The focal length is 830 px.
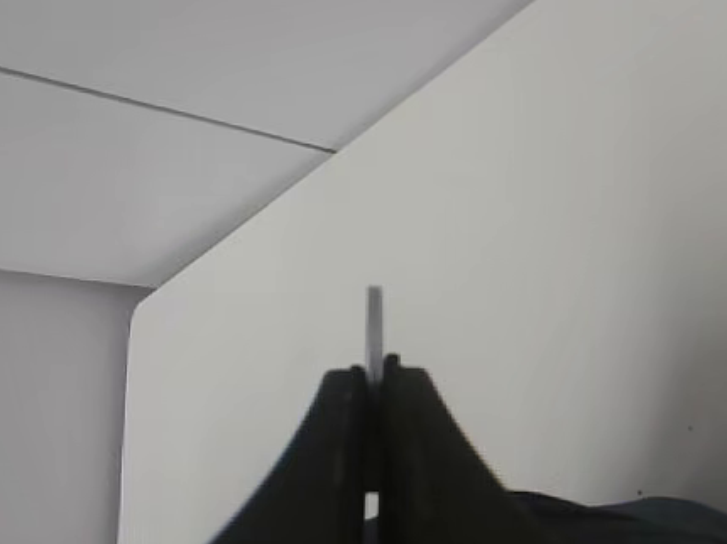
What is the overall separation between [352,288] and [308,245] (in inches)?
2.79

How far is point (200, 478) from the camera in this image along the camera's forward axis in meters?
0.659

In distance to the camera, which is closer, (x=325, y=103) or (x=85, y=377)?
(x=325, y=103)

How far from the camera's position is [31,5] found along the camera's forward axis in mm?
387

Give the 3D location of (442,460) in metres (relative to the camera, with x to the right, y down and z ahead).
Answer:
(0.009, 0.021, 0.091)

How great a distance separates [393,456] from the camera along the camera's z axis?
95mm

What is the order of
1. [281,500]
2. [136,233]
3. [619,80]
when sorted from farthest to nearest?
1. [136,233]
2. [619,80]
3. [281,500]

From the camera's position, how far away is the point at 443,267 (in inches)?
16.23

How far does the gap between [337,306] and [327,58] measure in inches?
5.98

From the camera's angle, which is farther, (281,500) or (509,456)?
(509,456)

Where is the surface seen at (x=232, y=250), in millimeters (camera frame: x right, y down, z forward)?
(-105, -17, 664)

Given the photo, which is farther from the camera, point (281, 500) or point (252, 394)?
point (252, 394)

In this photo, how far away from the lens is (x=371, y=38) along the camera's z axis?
0.412 meters

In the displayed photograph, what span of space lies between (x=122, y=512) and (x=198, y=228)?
330 mm

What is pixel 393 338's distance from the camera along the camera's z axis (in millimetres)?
445

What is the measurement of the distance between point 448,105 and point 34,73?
0.219 m

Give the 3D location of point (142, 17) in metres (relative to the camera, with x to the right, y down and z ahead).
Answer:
(-0.105, -0.121, 0.396)

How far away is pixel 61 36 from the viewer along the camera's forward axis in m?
0.411

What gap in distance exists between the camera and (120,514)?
2.725 feet

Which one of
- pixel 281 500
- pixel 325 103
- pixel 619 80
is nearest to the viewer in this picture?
pixel 281 500

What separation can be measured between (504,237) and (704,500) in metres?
0.144

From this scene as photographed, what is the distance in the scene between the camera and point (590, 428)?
0.316 meters

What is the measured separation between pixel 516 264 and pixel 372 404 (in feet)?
0.877
